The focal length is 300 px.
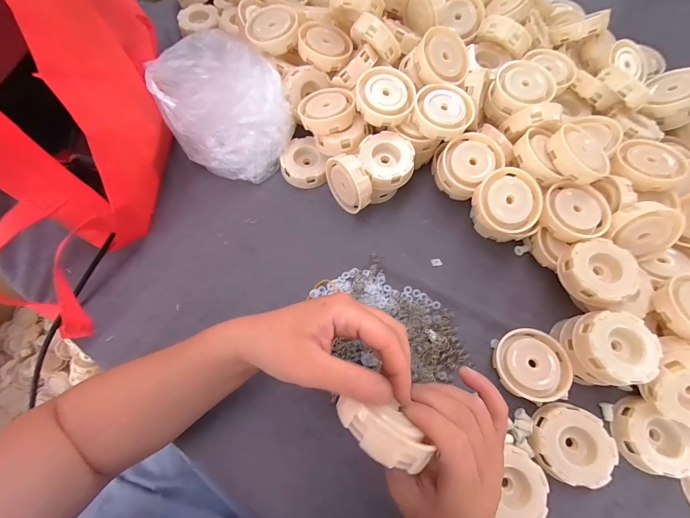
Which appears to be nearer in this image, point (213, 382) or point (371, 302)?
point (213, 382)

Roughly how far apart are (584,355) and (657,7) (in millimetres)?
709

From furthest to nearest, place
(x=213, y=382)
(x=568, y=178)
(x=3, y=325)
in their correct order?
1. (x=3, y=325)
2. (x=568, y=178)
3. (x=213, y=382)

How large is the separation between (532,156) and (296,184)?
0.886ft

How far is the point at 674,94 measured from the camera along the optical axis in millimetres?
383

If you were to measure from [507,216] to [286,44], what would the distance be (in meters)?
0.34

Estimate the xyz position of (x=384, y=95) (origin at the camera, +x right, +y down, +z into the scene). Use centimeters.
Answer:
(4.5, -18.5, 34.3)

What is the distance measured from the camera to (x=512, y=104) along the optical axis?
0.36 metres

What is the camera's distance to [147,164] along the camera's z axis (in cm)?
34.0

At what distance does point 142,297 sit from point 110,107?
19.5 centimetres

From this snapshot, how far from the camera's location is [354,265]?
354mm

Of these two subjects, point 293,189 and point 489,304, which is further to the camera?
point 293,189

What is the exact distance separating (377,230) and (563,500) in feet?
1.04

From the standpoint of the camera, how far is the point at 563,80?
1.277 feet

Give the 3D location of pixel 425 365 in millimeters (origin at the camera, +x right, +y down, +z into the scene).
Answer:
(79, 105, 298)

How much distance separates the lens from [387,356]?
19.0 centimetres

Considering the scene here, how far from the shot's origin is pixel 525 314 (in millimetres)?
345

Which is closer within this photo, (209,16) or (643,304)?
(643,304)

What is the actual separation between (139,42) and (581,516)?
0.72 metres

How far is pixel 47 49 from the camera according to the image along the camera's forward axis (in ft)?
0.79

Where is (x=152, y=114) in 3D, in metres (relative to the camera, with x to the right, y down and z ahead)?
(-0.220, -0.165, 0.347)

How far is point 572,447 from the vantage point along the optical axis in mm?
286

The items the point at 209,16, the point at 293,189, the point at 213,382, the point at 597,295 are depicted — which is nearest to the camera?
the point at 213,382
